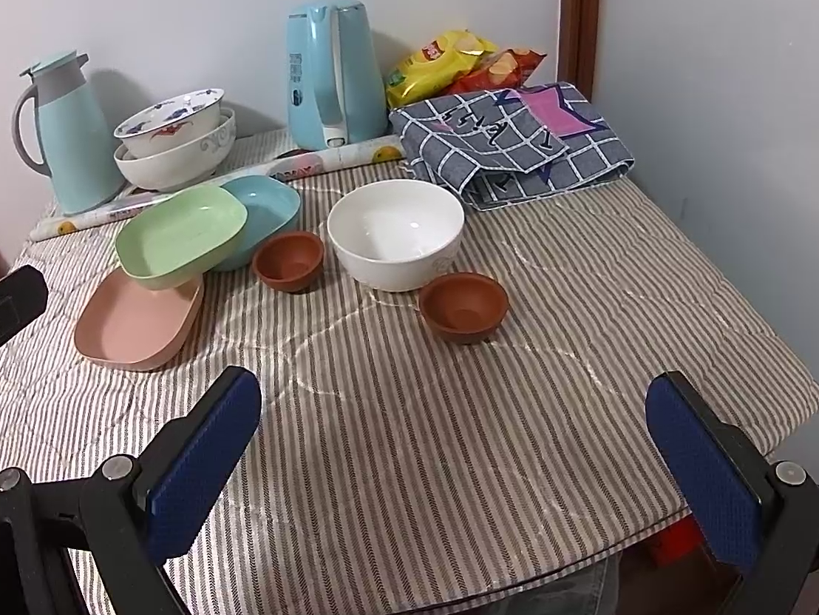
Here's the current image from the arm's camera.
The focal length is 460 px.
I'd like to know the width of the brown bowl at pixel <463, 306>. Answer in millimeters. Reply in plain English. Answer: To fit around the brown bowl at pixel <463, 306>, the fingers should spread 71 mm.
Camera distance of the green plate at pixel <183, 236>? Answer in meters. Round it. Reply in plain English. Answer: Seen from the camera, the green plate at pixel <183, 236> lies at a depth of 0.43 m.
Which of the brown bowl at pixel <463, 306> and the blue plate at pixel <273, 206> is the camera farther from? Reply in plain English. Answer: Of the brown bowl at pixel <463, 306> and the blue plate at pixel <273, 206>, the one farther from the camera is the blue plate.
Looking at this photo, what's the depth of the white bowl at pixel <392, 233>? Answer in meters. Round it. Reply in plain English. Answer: The white bowl at pixel <392, 233> has a depth from the camera of 0.44 m.
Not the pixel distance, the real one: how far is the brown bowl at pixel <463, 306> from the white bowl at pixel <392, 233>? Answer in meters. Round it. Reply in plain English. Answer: The distance from the brown bowl at pixel <463, 306> to the white bowl at pixel <392, 233> is 0.11 m.
